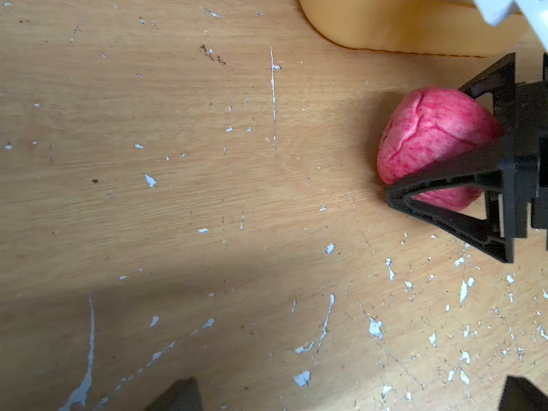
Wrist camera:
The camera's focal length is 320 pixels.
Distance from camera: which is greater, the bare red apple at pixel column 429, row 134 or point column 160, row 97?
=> point column 160, row 97
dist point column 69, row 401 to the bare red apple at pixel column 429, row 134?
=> 20.8cm
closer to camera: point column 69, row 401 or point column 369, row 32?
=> point column 69, row 401
